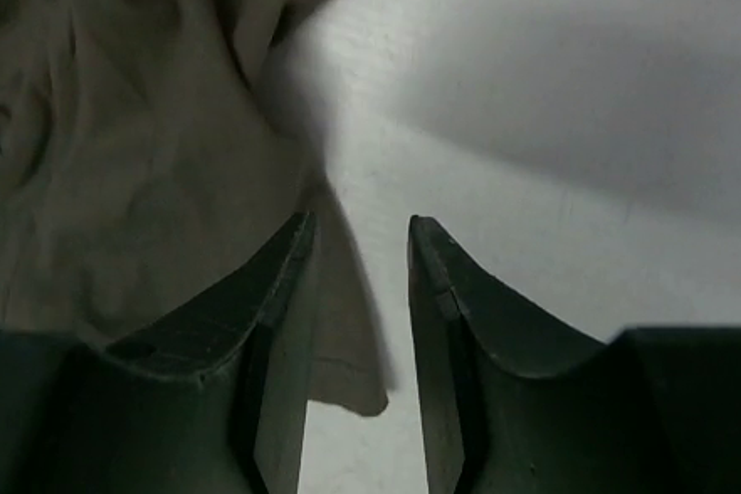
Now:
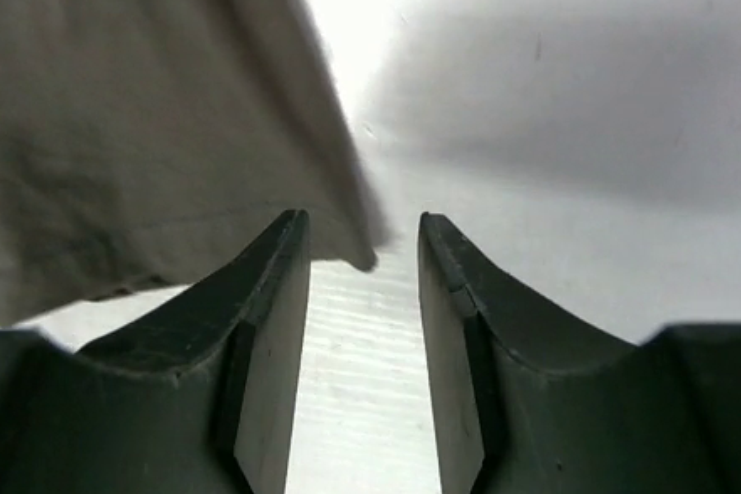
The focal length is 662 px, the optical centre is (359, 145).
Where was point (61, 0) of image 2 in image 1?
hidden
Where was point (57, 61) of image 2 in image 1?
hidden
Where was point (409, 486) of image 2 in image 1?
out of view
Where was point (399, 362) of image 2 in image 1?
out of view
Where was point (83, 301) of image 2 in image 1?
hidden
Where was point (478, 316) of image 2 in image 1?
on the gripper
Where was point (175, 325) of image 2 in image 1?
on the gripper
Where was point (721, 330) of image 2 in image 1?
on the gripper
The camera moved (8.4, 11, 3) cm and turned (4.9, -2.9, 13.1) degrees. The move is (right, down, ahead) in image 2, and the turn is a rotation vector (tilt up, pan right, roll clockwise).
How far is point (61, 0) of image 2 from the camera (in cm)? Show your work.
In image 1: hidden, so can't triangulate
Depth by eye ≈ 19.2 cm
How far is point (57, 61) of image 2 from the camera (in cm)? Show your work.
In image 1: hidden, so can't triangulate
Depth by eye ≈ 20.4 cm
